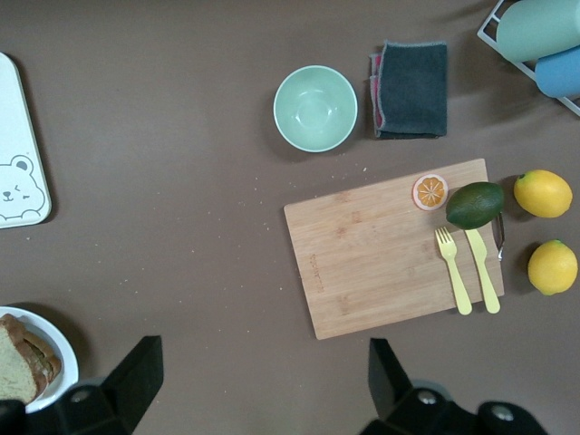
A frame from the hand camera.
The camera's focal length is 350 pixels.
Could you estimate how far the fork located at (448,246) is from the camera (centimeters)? 56.4 cm or so.
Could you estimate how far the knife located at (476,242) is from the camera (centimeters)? 57.0 cm or so.
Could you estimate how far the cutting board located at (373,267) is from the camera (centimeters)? 57.9 cm or so.
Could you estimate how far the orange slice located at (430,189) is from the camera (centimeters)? 55.5 cm or so.
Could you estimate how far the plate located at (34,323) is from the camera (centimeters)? 57.8 cm or so.
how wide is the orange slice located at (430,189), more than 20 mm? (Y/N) Y
